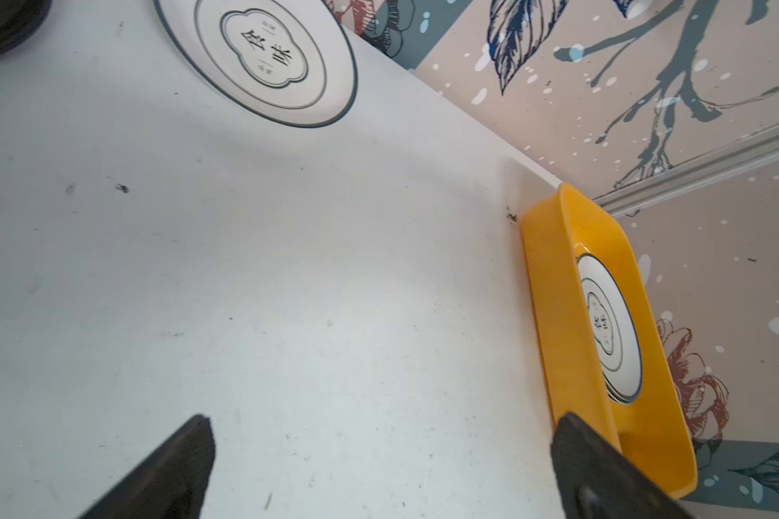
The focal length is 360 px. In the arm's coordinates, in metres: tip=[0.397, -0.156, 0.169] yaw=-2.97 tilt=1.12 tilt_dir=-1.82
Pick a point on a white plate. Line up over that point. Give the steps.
White plate: pixel (252, 26)
Going straight down, the gripper lands at: (201, 436)
Gap right in the picture ~ -0.028 m (measured parallel to the ground, though from here the point appears right of the landing spot)
Gap up in the picture ~ 0.296 m
Picture right, in the arm's axes = (cos(yaw), sin(yaw)) = (cos(-2.97), sin(-2.97)) = (-0.985, -0.171)
Picture up, in the arm's axes = (-sin(yaw), cos(yaw)) = (0.171, -0.985)
Move = gap right * picture right + gap up * picture up = -0.028 * (-0.985, -0.171) + 0.296 * (0.171, -0.985) = (0.078, -0.287) m
New position = tip + move = (0.397, -0.156) + (0.078, -0.287) = (0.475, -0.443) m
Distance to move = sqrt(0.078**2 + (-0.287)**2) = 0.297 m
Lined up already (within 0.02 m)? 0.297 >= 0.02, so no
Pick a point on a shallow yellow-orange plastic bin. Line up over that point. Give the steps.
Shallow yellow-orange plastic bin: pixel (589, 319)
Going straight down, the gripper lands at: (201, 436)
Gap right in the picture ~ 0.361 m
Gap up in the picture ~ 0.102 m
Picture right, in the arm's axes = (cos(yaw), sin(yaw)) = (cos(-2.97), sin(-2.97)) = (-0.985, -0.171)
Picture up, in the arm's axes = (-sin(yaw), cos(yaw)) = (0.171, -0.985)
Move = gap right * picture right + gap up * picture up = 0.361 * (-0.985, -0.171) + 0.102 * (0.171, -0.985) = (-0.338, -0.162) m
New position = tip + move = (0.397, -0.156) + (-0.338, -0.162) = (0.059, -0.318) m
Distance to move = sqrt((-0.338)**2 + (-0.162)**2) = 0.375 m
Lined up already (within 0.02 m)? 0.375 >= 0.02, so no
